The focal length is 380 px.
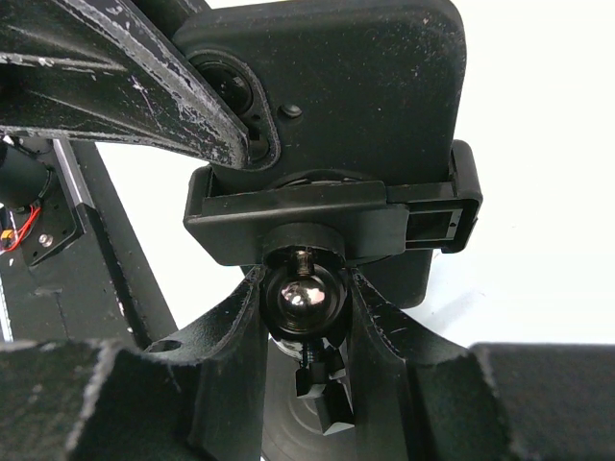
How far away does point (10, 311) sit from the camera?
39.8 centimetres

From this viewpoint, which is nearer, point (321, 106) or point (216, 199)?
point (321, 106)

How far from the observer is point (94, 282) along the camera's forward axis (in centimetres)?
38.3

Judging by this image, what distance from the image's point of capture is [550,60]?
0.346m

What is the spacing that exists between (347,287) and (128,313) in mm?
311

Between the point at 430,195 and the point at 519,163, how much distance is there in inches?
9.90

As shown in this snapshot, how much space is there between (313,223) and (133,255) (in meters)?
0.329

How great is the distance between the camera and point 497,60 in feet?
1.183

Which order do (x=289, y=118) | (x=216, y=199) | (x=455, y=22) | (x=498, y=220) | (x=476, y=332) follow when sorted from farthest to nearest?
(x=498, y=220)
(x=476, y=332)
(x=216, y=199)
(x=289, y=118)
(x=455, y=22)

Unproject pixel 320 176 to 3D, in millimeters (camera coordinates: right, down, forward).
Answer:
(3, -18, 120)

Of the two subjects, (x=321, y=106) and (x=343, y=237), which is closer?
(x=321, y=106)

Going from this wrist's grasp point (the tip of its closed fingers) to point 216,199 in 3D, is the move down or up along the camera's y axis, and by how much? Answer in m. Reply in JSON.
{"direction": "up", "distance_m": 0.028}

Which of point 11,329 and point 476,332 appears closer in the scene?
point 476,332

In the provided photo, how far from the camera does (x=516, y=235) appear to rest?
298mm

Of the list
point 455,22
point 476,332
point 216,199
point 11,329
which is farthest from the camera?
point 11,329

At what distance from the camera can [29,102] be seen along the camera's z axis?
0.110 metres

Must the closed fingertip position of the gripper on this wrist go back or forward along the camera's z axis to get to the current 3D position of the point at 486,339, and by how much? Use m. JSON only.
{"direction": "forward", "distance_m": 0.127}

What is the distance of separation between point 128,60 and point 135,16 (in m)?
0.010

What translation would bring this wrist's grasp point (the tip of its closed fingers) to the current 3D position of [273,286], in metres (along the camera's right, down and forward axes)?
(-0.011, 0.000, -0.030)

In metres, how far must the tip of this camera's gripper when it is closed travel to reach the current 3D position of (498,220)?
0.221

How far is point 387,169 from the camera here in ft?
0.380

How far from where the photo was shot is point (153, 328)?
0.350 metres

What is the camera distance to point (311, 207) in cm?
11.6

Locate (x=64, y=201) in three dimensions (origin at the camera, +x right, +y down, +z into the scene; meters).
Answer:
(-0.285, -0.037, 0.429)

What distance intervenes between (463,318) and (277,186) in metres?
0.221

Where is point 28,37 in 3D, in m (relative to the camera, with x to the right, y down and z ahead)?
(-0.071, -0.049, 0.094)

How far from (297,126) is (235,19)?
0.031 m
